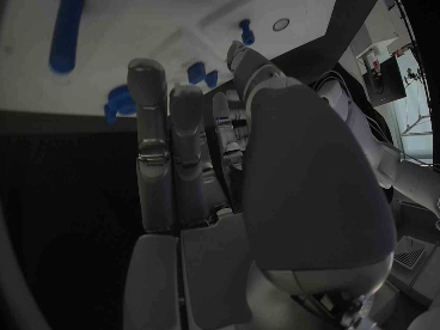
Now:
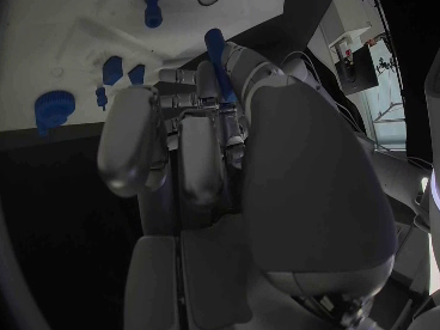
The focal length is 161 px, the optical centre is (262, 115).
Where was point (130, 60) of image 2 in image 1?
[209, 66]
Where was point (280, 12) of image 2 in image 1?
[323, 34]
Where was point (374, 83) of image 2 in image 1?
[402, 94]
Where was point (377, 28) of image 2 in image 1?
[404, 38]
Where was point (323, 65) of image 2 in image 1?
[351, 77]
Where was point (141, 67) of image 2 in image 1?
[215, 73]
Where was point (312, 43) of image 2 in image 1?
[343, 58]
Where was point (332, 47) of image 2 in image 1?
[360, 58]
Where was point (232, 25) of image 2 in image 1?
[288, 45]
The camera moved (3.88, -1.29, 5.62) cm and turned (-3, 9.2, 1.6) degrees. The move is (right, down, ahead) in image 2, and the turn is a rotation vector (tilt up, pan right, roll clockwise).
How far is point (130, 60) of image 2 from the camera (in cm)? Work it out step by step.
Match in image 1: (209, 66)
Lens distortion: too large to triangulate
Depth by eye ≈ 14.0 cm
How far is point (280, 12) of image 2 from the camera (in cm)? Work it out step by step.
Match in image 1: (323, 34)
Lens distortion: too large to triangulate
Depth by eye ≈ 22.1 cm
